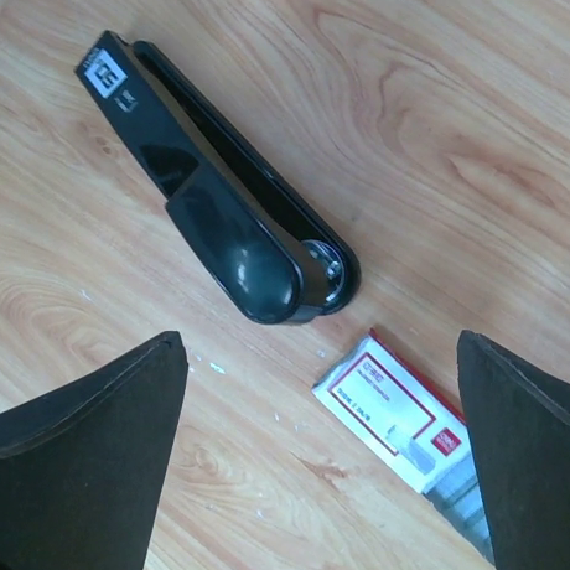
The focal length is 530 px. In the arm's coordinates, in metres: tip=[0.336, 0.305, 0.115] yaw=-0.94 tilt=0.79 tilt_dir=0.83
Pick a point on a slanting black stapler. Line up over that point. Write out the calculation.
Slanting black stapler: pixel (280, 262)
Going straight down, the gripper lands at: (349, 299)
Error right in the image: about -0.014 m
Error up in the image: about 0.021 m
Image right, in the arm's axes = (cos(yaw), sin(yaw)) = (cos(-0.94), sin(-0.94)) = (0.590, -0.808)
Image up, in the arm's axes = (-sin(yaw), cos(yaw)) = (0.808, 0.590)
Move = error right * image right + error up * image up = -0.014 * (0.590, -0.808) + 0.021 * (0.808, 0.590) = (0.009, 0.024) m
Target = tip + move = (0.336, 0.305) + (0.009, 0.024) = (0.345, 0.329) m
Length of the move = sqrt(0.009^2 + 0.024^2) = 0.026 m
Lined up before the move (within 0.02 m)? 0.026 >= 0.02, so no
